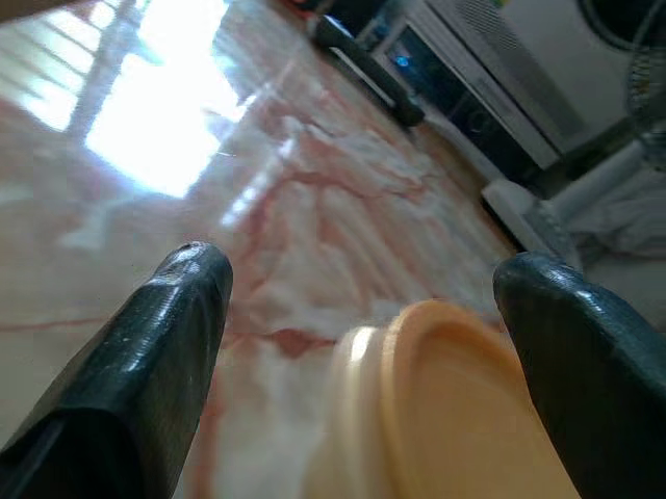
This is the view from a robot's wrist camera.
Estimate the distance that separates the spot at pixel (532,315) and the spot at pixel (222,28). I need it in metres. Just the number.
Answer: 0.392
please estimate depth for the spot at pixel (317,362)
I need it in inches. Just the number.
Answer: 7.4
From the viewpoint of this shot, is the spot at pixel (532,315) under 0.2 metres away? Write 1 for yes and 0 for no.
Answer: 1
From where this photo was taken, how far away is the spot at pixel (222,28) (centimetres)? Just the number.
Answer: 38.1
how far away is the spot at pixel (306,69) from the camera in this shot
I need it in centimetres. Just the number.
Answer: 48.2
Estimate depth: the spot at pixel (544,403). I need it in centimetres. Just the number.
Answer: 8.3
